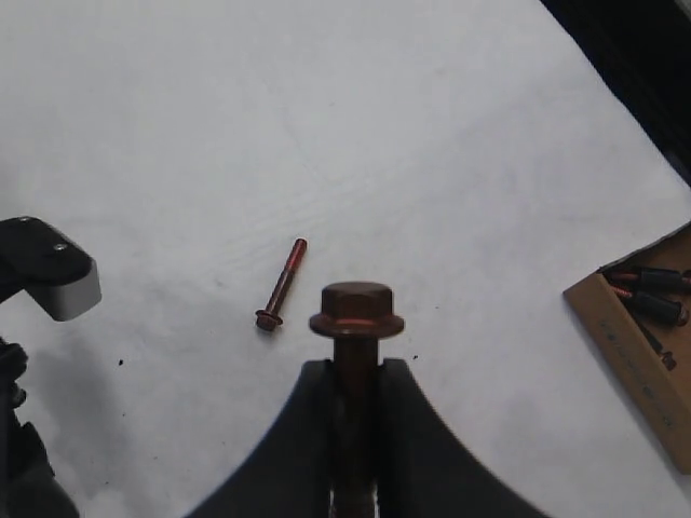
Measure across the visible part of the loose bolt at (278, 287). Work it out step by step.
True span ~ 7.1 cm
Endpoints: (264, 331), (293, 242)
Span in pixels = sqrt((293 - 264)**2 + (331 - 242)**2) = 94 px
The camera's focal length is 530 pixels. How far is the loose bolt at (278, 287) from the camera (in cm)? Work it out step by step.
Distance from the camera = focal length * true span / span in pixels = 530 * 7.1 / 94 = 40.0 cm
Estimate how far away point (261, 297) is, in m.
0.392
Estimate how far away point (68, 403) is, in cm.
35.1
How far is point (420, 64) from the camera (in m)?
0.485
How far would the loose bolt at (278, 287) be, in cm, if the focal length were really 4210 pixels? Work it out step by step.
Distance from the camera = focal length * true span / span in pixels = 4210 * 7.1 / 94 = 318.0 cm
